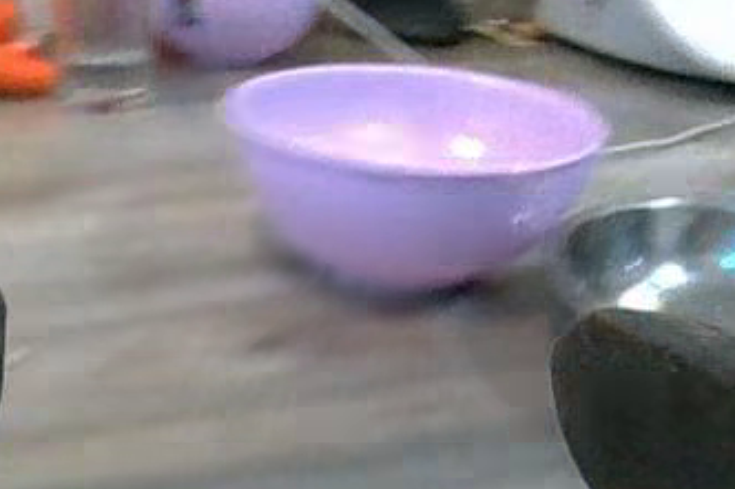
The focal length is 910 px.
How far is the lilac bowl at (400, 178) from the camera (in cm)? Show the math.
True span ~ 12.1 cm
Edges: (251, 178), (587, 178)
Span in pixels = 587 - 251 = 336 px
Distance from the camera = focal length * true span / span in pixels = 910 * 12.1 / 336 = 32.8 cm
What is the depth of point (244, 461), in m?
0.262
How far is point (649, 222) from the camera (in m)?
0.353
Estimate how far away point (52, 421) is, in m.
0.278
